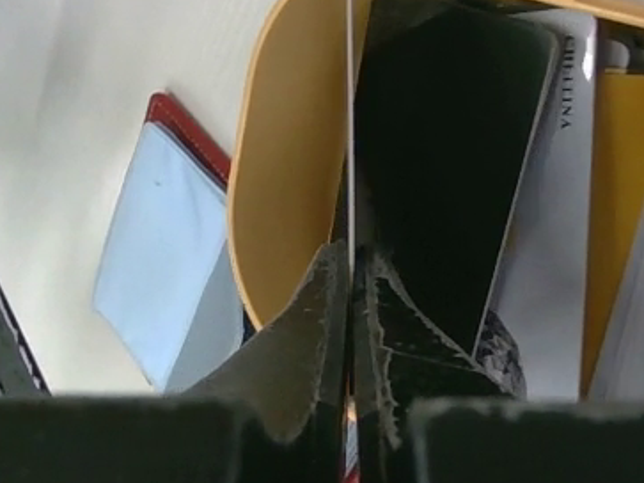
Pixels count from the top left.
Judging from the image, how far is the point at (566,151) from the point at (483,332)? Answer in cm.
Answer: 4.4 cm.
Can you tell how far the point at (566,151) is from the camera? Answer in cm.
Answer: 14.5 cm.
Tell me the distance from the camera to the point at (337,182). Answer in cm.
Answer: 20.5 cm.
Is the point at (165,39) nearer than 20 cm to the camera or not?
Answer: No.
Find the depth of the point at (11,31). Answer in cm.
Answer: 38.7 cm.
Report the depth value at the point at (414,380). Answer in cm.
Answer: 8.3 cm.
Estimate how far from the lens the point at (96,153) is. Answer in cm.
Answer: 33.7 cm.
